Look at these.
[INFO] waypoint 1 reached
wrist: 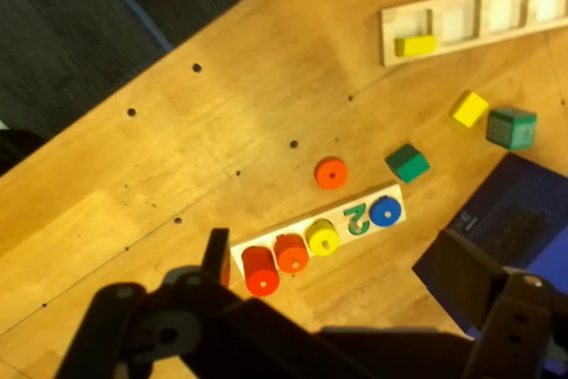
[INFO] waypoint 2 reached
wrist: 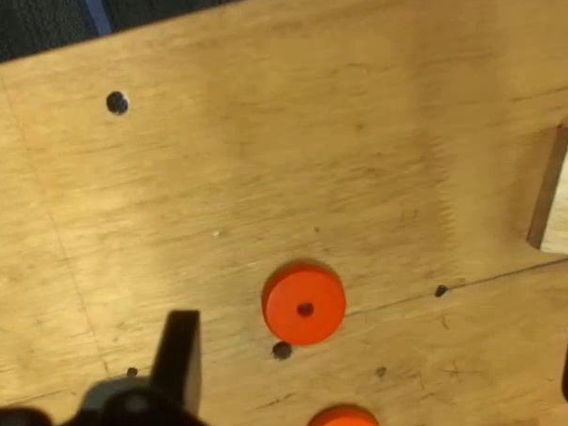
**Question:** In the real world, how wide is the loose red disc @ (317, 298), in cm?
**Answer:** about 3.7 cm

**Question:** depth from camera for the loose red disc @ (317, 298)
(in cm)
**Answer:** about 30.0 cm

